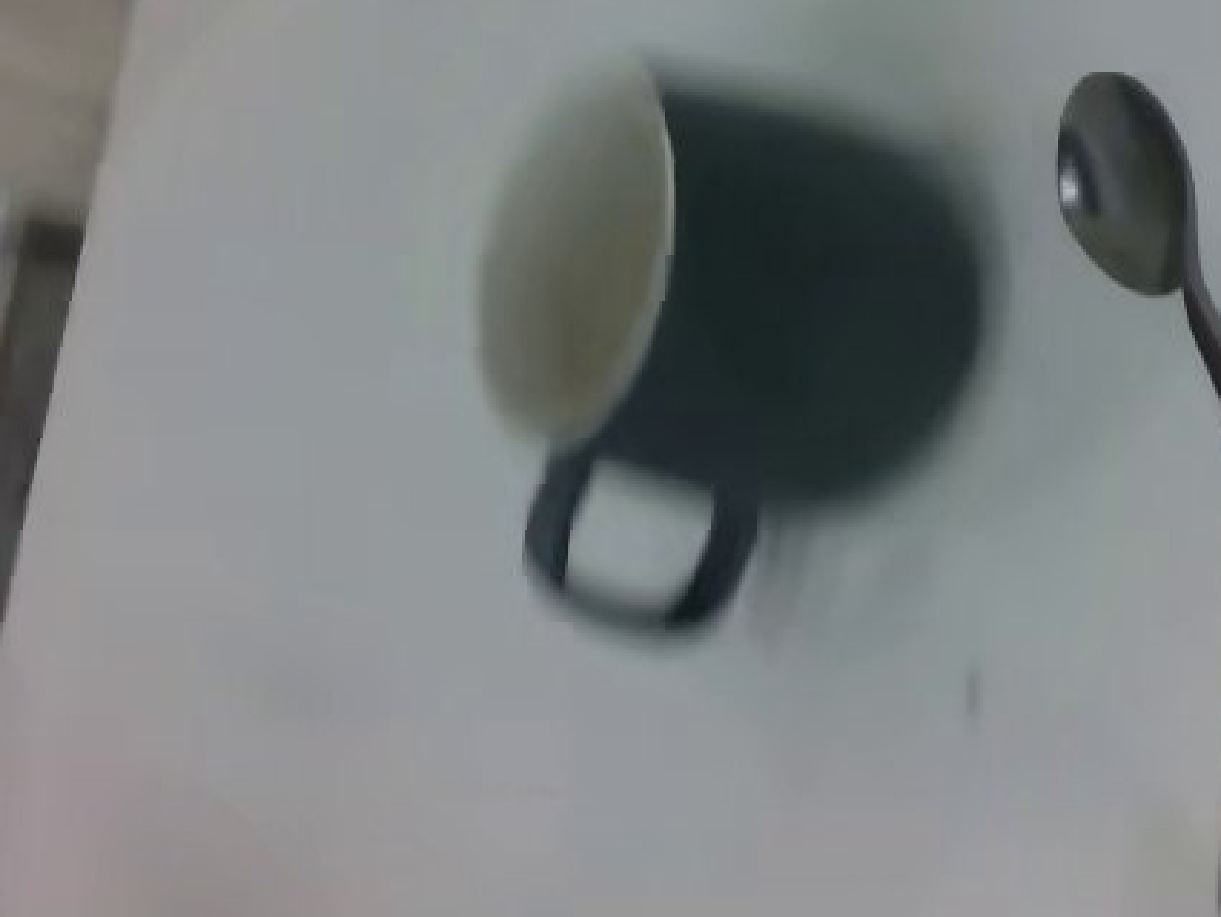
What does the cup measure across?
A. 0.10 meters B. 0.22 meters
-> A
